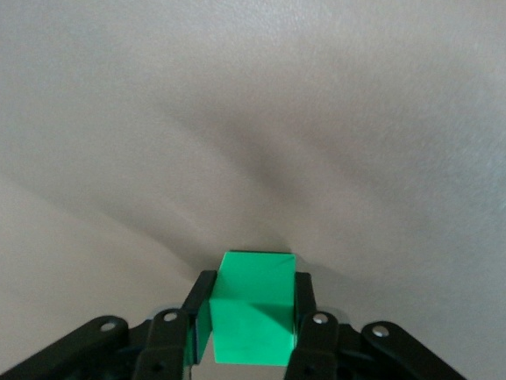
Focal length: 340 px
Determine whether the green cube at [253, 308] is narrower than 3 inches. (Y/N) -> Y
